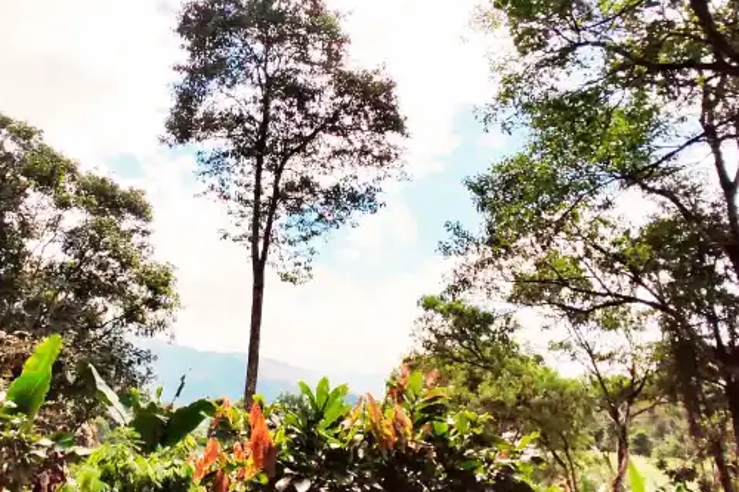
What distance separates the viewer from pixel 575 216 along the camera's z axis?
4.24 m

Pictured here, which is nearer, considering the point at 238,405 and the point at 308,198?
the point at 238,405

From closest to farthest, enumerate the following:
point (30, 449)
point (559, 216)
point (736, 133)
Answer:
point (30, 449) < point (736, 133) < point (559, 216)

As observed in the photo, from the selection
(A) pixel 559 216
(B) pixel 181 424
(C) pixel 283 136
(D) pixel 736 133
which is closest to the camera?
(B) pixel 181 424

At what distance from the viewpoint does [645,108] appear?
3.48 metres

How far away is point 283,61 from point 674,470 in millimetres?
8577

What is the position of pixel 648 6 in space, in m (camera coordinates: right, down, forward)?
(1.44, -1.29, 3.02)

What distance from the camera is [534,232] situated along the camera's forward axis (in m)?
4.51

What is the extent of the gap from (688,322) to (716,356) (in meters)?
0.64

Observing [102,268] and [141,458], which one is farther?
[102,268]

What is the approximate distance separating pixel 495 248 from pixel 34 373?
4182 mm

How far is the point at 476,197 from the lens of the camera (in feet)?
15.4

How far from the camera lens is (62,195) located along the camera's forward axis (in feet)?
19.9

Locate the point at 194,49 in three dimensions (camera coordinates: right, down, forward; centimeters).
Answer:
(-179, -198, 474)

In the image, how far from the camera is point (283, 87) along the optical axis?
17.4 ft

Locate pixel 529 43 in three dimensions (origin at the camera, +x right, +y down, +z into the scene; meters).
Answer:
(0.89, -1.20, 3.17)

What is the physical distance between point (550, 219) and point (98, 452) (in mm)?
3645

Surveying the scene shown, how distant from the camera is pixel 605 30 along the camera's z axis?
3.11 meters

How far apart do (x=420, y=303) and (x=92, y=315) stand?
5.24 metres

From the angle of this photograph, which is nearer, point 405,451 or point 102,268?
point 405,451

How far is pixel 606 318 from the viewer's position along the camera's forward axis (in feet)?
17.7

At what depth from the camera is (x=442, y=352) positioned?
852 centimetres

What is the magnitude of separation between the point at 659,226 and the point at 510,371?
4113mm
